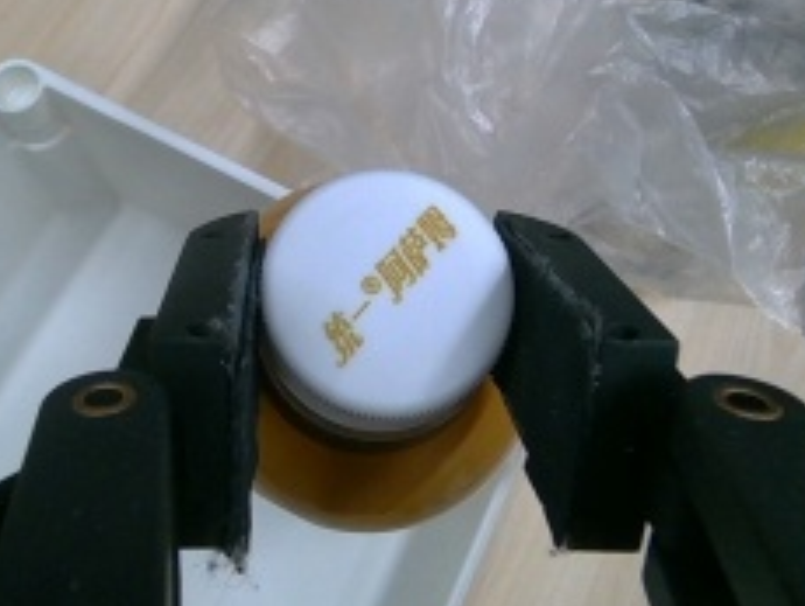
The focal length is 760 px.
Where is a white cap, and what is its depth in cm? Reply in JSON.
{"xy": [386, 274], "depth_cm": 9.2}
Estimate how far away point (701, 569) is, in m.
0.068
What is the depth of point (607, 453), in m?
0.076
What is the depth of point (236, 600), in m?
0.268
